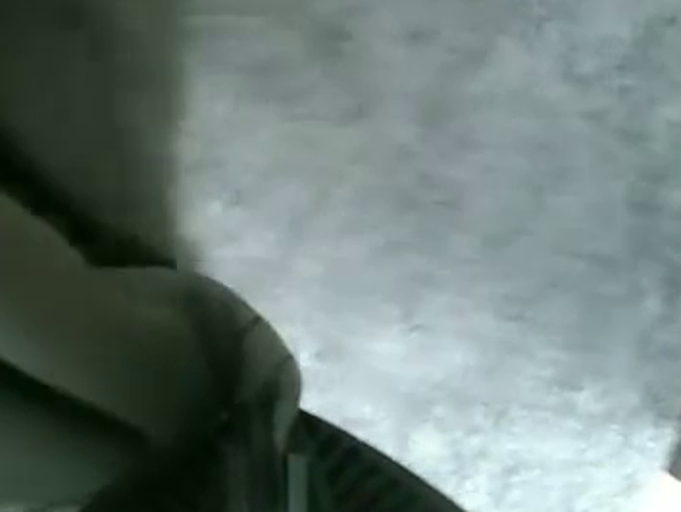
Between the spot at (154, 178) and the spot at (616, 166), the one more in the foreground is the spot at (154, 178).
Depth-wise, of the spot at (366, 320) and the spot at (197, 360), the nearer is the spot at (197, 360).
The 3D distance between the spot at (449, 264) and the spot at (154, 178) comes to 55 mm.
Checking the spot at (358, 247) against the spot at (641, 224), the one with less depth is the spot at (358, 247).
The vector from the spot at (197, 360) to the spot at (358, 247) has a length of 33 mm.
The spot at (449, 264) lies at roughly 152 mm from the camera.
